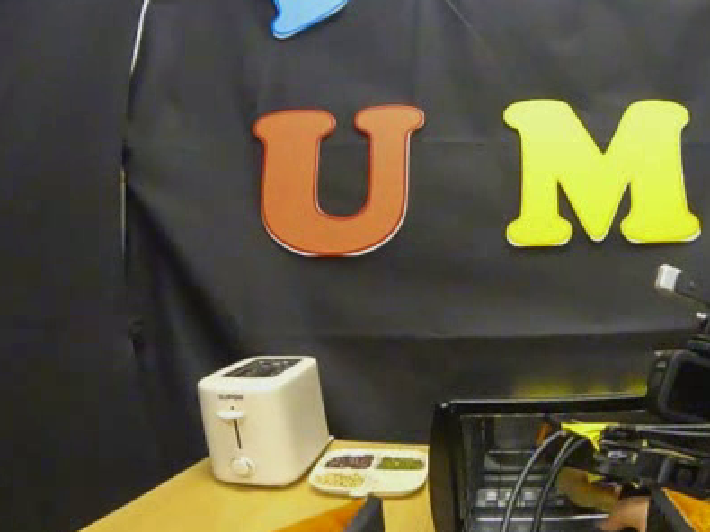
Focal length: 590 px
Query: Would the white toaster be farther from the viewpoint than the spot at x=130, y=313? Return JSON.
Result: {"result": false}
Query: Judging by depth only, is the spot at x=56, y=405 nearer to the viewer than the small dish? Return JSON.
Result: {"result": false}
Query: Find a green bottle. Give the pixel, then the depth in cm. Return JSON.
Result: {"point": null, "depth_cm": null}
